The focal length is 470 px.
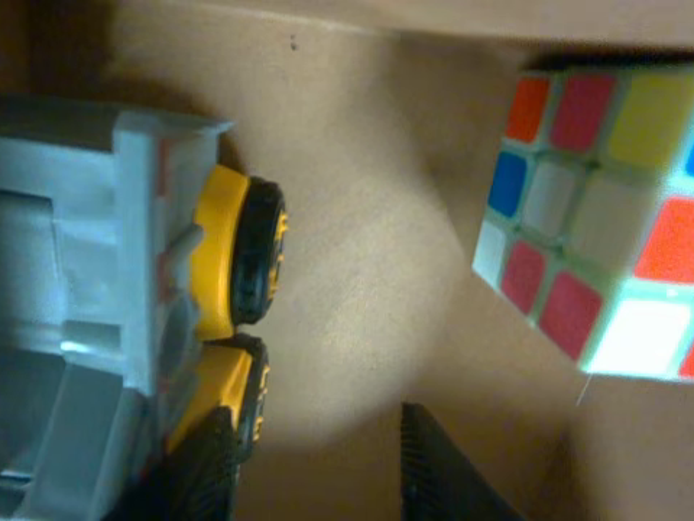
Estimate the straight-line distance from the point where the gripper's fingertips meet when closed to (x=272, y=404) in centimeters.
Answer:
6.7

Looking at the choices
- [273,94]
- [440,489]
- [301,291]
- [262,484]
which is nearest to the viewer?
[440,489]

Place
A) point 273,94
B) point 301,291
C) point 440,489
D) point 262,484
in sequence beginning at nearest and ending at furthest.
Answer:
point 440,489 → point 273,94 → point 301,291 → point 262,484

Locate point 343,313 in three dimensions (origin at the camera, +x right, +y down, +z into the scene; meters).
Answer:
(-0.001, 0.017, 0.148)

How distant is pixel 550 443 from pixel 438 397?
0.052 m

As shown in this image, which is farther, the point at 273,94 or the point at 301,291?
the point at 301,291

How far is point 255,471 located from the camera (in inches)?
6.65

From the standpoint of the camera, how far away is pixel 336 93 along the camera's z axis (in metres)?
0.123

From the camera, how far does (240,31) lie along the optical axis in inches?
4.47

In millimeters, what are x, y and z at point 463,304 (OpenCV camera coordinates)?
(37, 14, 154)

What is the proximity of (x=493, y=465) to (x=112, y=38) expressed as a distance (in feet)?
0.621

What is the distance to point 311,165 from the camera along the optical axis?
0.129 metres

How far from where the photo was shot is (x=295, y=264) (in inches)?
5.48

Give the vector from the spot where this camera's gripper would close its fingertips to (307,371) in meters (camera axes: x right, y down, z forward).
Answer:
(-0.004, 0.002, 0.060)

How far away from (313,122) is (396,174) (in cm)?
2.8

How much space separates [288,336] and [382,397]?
41 millimetres

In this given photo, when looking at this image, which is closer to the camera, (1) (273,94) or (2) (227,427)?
(2) (227,427)

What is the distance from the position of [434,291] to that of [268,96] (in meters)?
0.077

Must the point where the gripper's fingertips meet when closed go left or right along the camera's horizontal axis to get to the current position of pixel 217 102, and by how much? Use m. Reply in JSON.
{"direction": "left", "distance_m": 0.024}

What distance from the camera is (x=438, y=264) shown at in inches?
5.81

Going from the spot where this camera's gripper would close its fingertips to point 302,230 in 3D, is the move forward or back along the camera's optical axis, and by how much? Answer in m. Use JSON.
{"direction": "forward", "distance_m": 0.041}

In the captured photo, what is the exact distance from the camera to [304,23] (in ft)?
0.378

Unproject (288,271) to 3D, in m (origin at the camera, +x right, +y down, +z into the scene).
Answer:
(-0.018, 0.003, 0.139)

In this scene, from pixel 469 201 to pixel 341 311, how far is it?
5.1 centimetres

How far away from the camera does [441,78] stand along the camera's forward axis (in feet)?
0.411

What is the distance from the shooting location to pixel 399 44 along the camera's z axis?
12.0 cm

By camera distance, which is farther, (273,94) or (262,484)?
(262,484)
